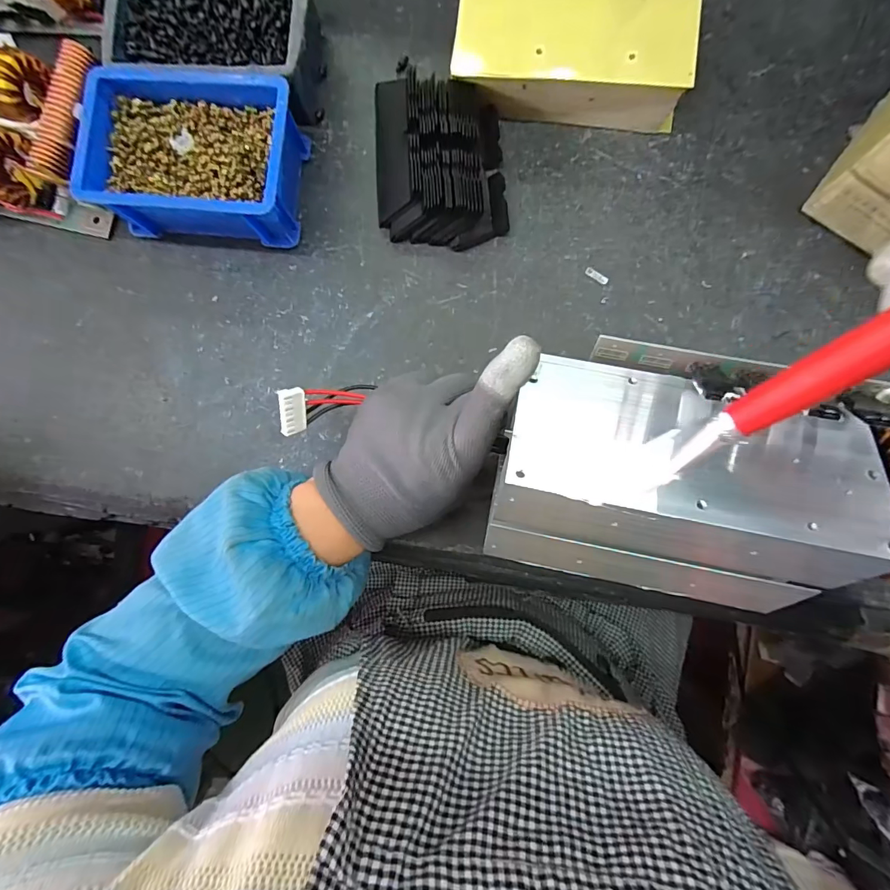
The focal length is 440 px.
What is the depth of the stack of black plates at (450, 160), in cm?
33.5
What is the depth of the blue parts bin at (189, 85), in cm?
33.0
